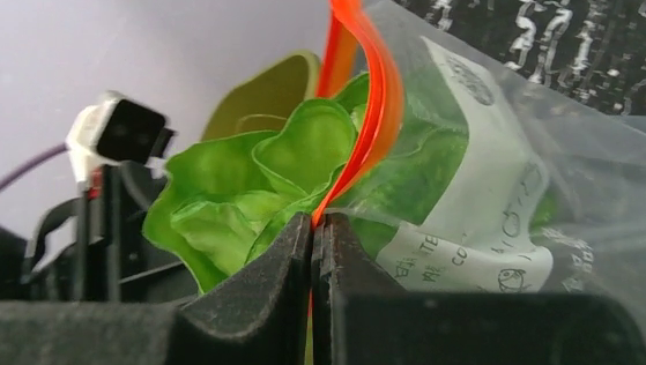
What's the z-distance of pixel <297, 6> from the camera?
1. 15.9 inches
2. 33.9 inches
2.

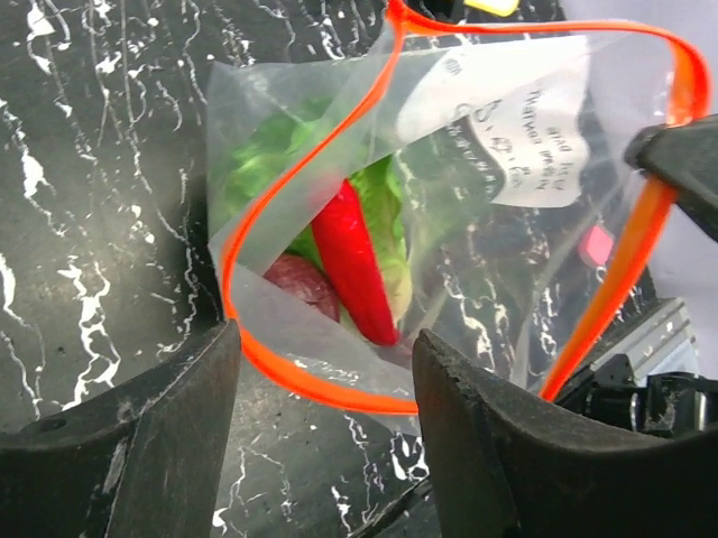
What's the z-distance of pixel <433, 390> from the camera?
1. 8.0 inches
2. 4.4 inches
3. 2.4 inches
2.

